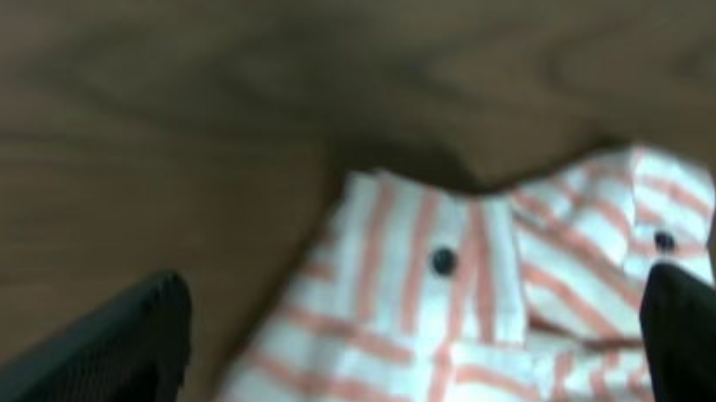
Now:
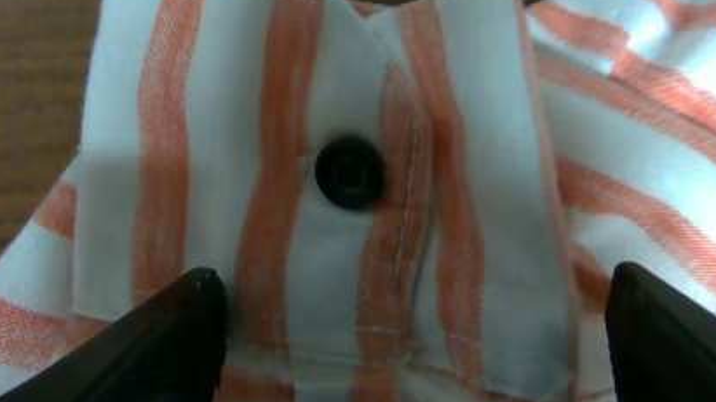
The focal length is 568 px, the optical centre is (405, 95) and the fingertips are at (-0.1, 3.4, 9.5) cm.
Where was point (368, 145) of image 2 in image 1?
[453, 252]
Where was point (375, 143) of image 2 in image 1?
[456, 251]
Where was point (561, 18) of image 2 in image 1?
[524, 198]
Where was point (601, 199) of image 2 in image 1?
[539, 281]
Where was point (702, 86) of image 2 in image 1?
[585, 234]
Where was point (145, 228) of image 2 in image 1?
[357, 284]
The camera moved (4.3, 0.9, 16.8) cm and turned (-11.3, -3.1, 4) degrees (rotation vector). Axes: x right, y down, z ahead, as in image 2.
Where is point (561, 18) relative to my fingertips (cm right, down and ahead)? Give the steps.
Same point in image 1: (524, 198)
Lens distortion: small
With the camera's turn undone = (524, 198) rotated by (11.3, 3.1, -4) degrees = (558, 76)
Shift in y = 76 - 18 = 58 px
Pixels from centre = 76 - 95 = -19 px
Depth = (focal length * move down - pixels from centre * move ahead) / shift = (568 * 0.9 - (-19) * 16.8) / 58 = (511.2 - (-319.2)) / 58 = 830.4 / 58 = 14.3 cm
Right of the camera = (x - centre x) * depth / focal length = (561 - 405) * 14.3 / 568 = 3.9 cm
Down from the camera = (y - centre y) * depth / focal length = (18 - 95) * 14.3 / 568 = -1.9 cm
Offset = (right, down, depth) - fingertips = (3.9, -1.9, 14.3) - (-0.1, 3.4, 9.5) = (4.0, -5.3, 4.8) cm
Between the fingers? no
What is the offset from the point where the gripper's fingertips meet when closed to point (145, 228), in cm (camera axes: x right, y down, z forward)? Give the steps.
Same point in image 1: (357, 284)
Lens distortion: small
With the camera's turn undone = (357, 284) rotated by (11.3, 3.1, -4) degrees = (398, 167)
Shift in x = 398 - 145 = 253 px
Pixels from centre = 398 - 405 = -7 px
Depth = (focal length * move right - pixels from centre * move ahead) / shift = (568 * 4.3 - (-7) * 16.8) / 253 = (2442.4 - (-117.6)) / 253 = 2560 / 253 = 10.1 cm
Right of the camera = (x - centre x) * depth / focal length = (145 - 405) * 10.1 / 568 = -4.6 cm
Down from the camera = (y - centre y) * depth / focal length = (228 - 95) * 10.1 / 568 = 2.4 cm
Offset = (right, down, depth) - fingertips = (-4.6, 2.4, 10.1) - (-0.1, 3.4, 9.5) = (-4.5, -1.0, 0.6) cm
Between the fingers? maybe
